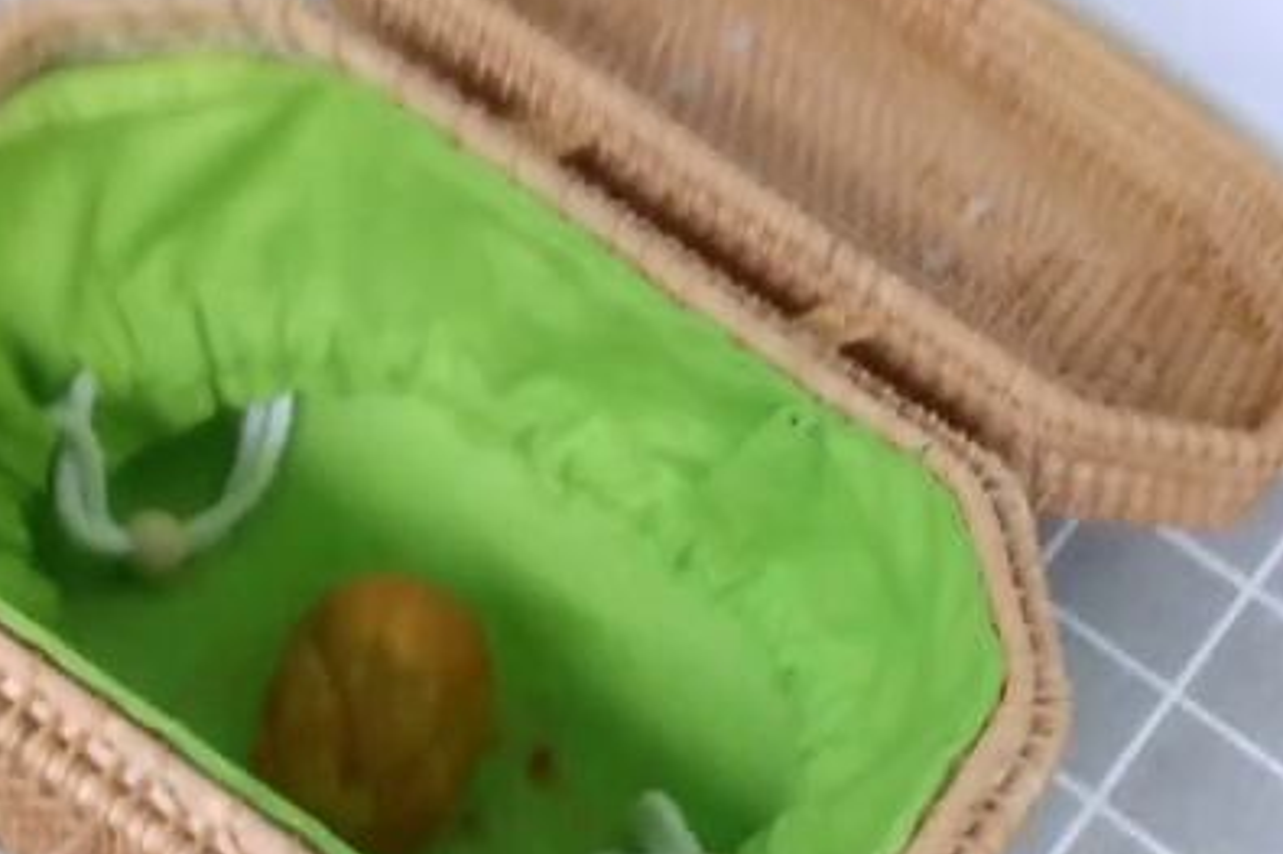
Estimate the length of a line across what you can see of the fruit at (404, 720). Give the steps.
True size ≈ 5.5 cm
Endpoints: (276, 666), (482, 754)
Apparent size = √((482 - 276)² + (754 - 666)²) = 224 px
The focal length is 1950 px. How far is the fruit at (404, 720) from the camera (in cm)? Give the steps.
Depth = focal length · true size / apparent size = 1950 · 5.5 / 224 = 47.9 cm
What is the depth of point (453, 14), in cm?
52.6
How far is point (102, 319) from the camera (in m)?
0.499
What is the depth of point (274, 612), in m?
0.512
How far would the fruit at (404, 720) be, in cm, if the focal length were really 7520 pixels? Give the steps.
Depth = focal length · true size / apparent size = 7520 · 5.5 / 224 = 184.6 cm
